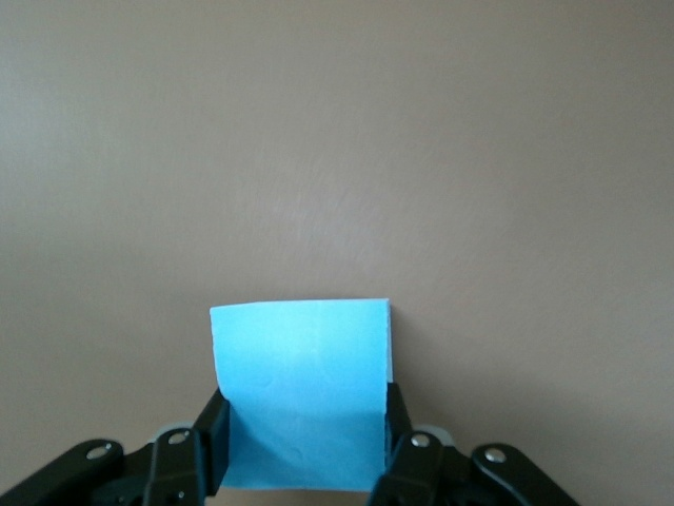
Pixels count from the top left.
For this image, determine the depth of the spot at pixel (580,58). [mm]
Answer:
205
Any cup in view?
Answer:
No
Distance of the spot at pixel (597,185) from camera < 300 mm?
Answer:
Yes
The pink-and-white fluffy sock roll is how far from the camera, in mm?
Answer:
No pink-and-white fluffy sock roll in view
